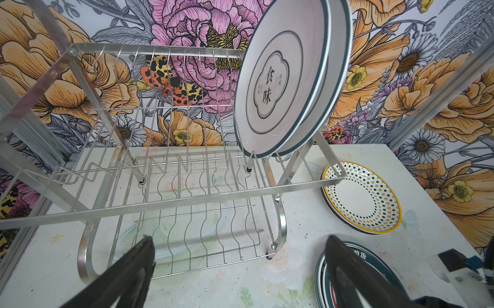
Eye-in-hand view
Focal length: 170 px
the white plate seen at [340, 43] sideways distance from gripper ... 8 centimetres to the right
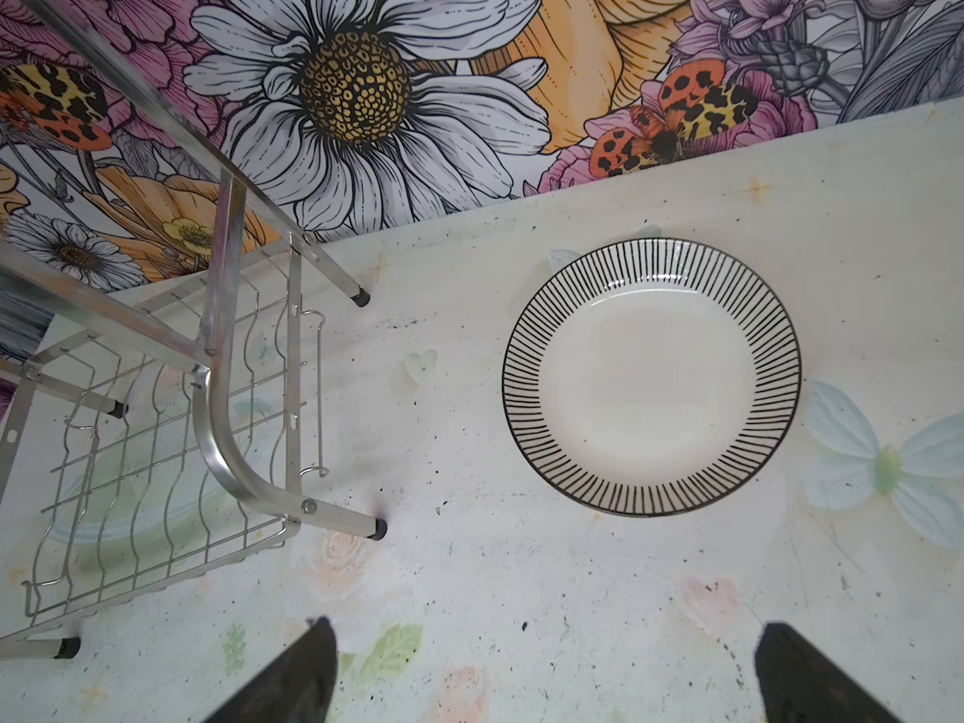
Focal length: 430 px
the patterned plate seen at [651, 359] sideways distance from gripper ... 9 centimetres to the right
